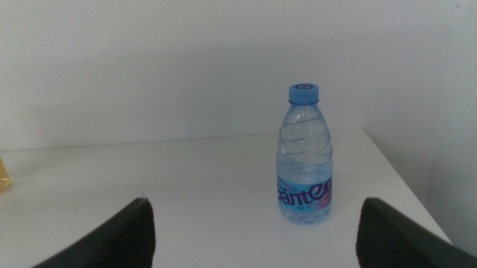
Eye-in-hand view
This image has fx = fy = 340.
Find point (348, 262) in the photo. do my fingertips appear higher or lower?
The fingertips are higher in the photo.
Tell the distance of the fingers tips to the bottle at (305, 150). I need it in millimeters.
I'd put it at 259 mm.
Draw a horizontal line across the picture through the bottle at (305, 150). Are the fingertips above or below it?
In the picture, the fingertips are below the bottle at (305, 150).
